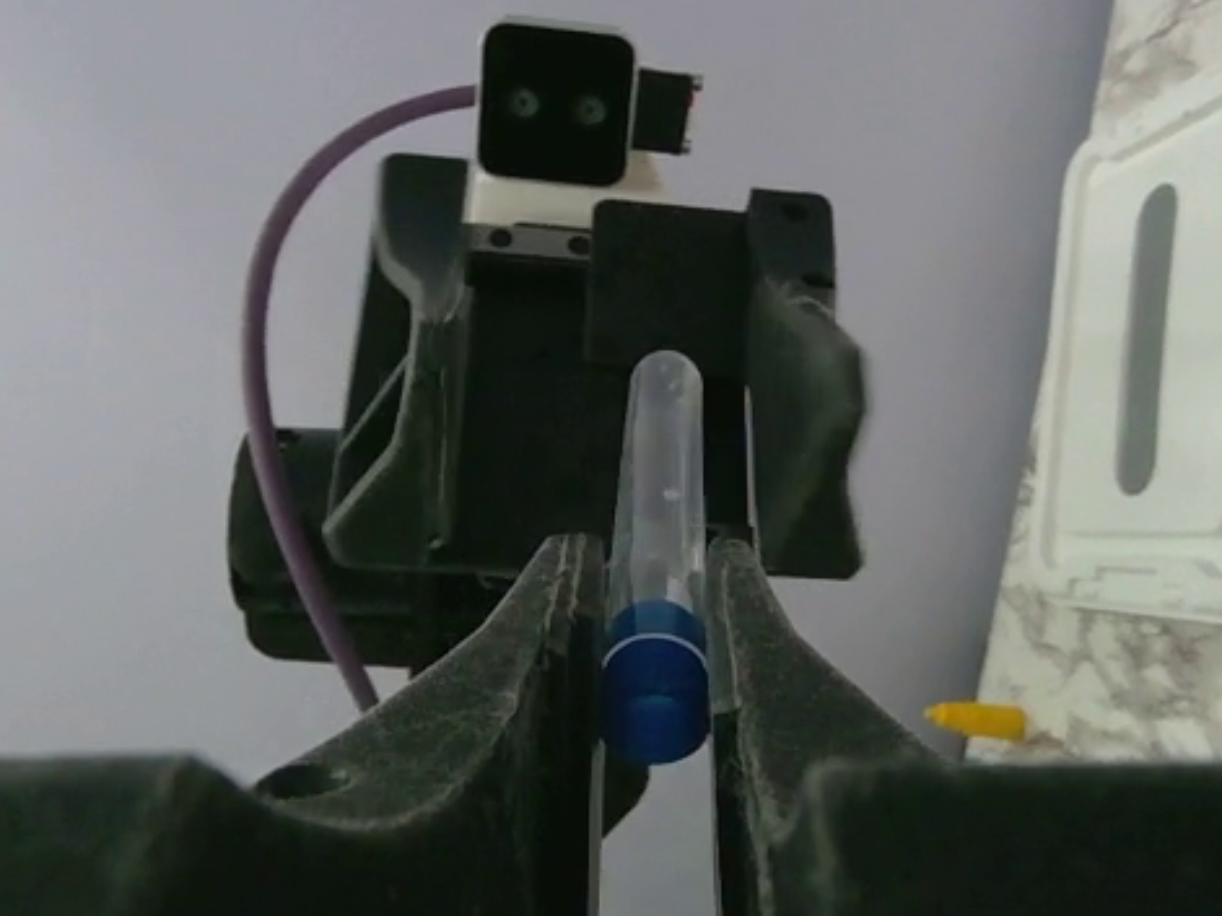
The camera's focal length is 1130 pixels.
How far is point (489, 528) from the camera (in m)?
0.245
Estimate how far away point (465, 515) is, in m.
0.244
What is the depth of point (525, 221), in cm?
29.3
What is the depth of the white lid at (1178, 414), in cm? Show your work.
Real size ≈ 28.3 cm
Opposite edges: (1160, 616), (1210, 73)
Size in the image = sqrt((1210 - 1160)^2 + (616 - 73)^2) = 545 px
Distance = focal length * real size / size in the image = 1130 * 28.3 / 545 = 58.7 cm
